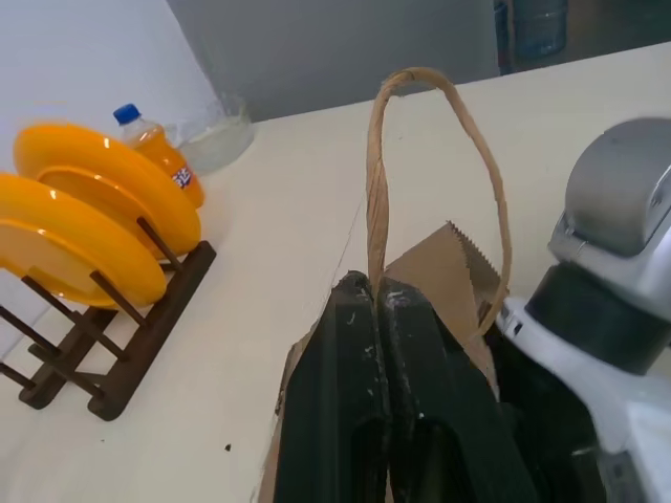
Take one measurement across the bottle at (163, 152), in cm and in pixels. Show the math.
Physical size ≈ 13.5 cm
Edges: (117, 110), (200, 186)
Size in the image = √((200 − 117)² + (186 − 110)²) = 113 px
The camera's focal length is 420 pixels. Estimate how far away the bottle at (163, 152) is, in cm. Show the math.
Distance from the camera = focal length × physical size ÷ size in the image = 420 × 13.5 ÷ 113 = 50.2 cm
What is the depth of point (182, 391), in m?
0.358
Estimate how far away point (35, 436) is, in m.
0.379
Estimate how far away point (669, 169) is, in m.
0.137
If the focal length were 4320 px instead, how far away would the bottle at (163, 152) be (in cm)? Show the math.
Distance from the camera = focal length × physical size ÷ size in the image = 4320 × 13.5 ÷ 113 = 516.1 cm
